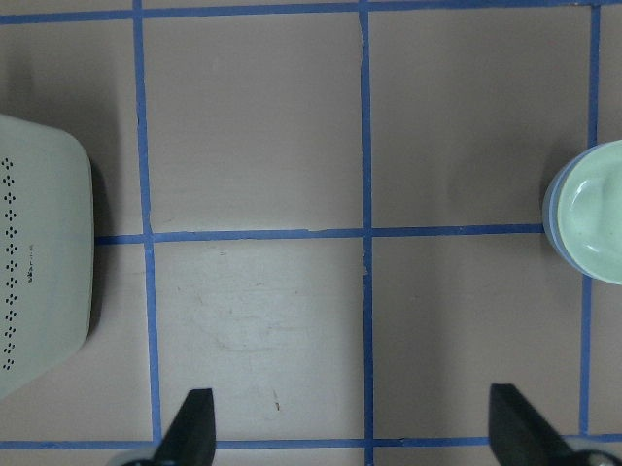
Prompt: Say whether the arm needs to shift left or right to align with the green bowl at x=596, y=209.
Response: Right.

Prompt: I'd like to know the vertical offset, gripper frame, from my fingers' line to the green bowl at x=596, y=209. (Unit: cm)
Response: Up by 4.9 cm.

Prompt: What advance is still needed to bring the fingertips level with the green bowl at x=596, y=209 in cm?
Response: 32.4 cm.

